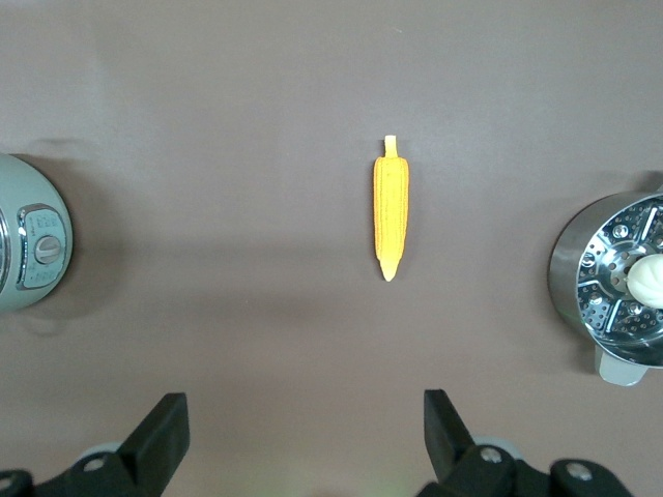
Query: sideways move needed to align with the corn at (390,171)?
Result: Right: 93 millimeters
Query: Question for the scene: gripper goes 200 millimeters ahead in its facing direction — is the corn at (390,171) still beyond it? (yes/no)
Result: Yes
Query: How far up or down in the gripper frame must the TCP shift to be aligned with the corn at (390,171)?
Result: Up: 123 millimeters
